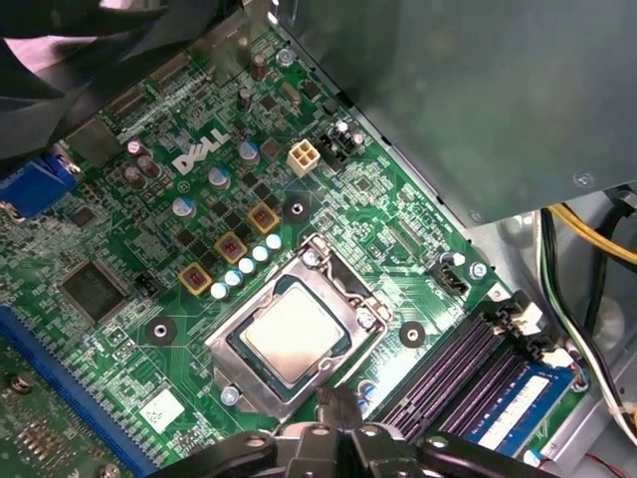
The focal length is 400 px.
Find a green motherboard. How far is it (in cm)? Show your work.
Pixel: (92, 269)
Edge pixels: (92, 396), (368, 131)
Apparent size = sqrt((368 - 92)^2 + (396 - 131)^2) = 383 px
True size: about 16.0 cm
Depth = focal length * true size / apparent size = 400 * 16.0 / 383 = 16.7 cm
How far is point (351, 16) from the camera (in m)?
0.149
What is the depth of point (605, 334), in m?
0.203
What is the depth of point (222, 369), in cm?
15.8
